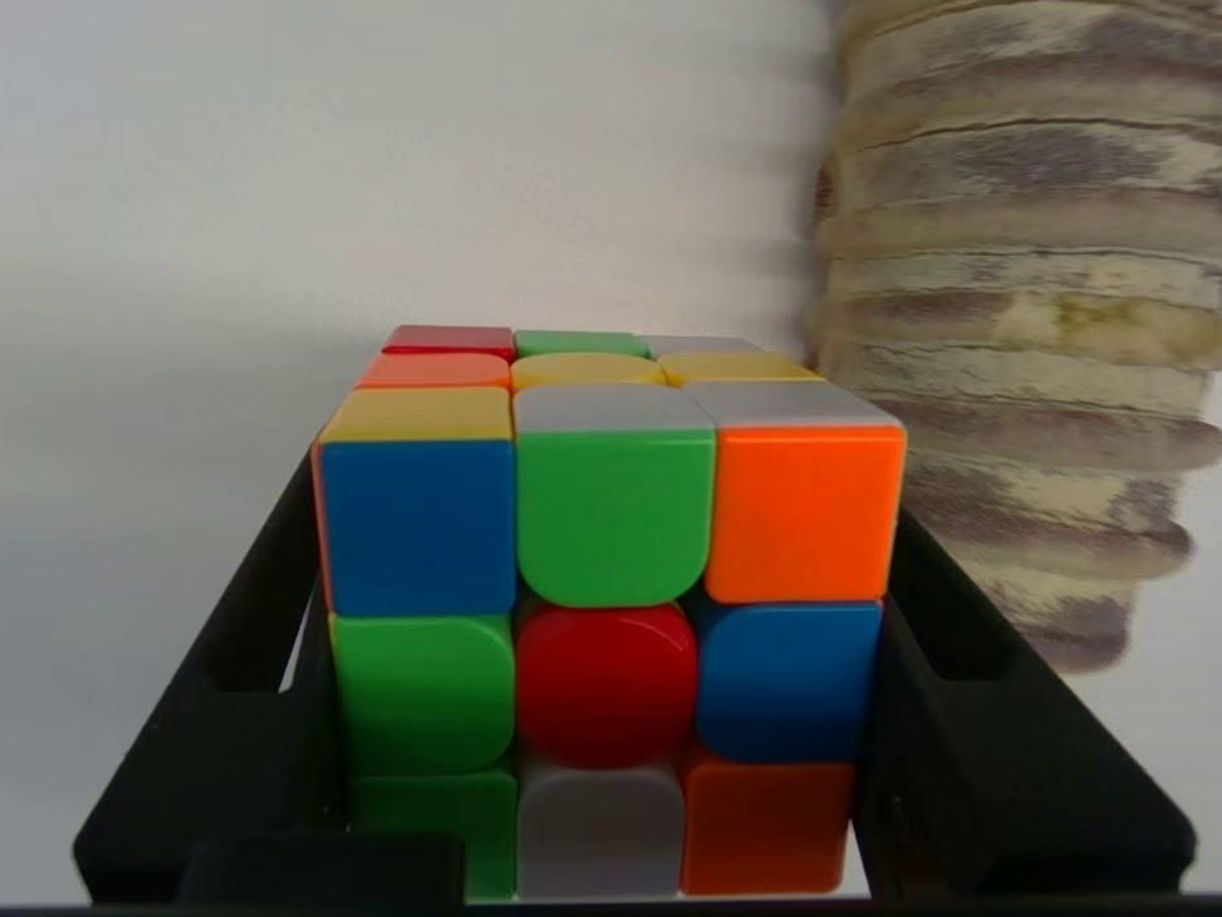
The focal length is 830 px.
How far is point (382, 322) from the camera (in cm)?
17.8
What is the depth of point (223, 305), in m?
0.18
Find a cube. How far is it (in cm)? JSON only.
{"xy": [616, 439], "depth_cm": 7.8}
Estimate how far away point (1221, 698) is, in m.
0.17
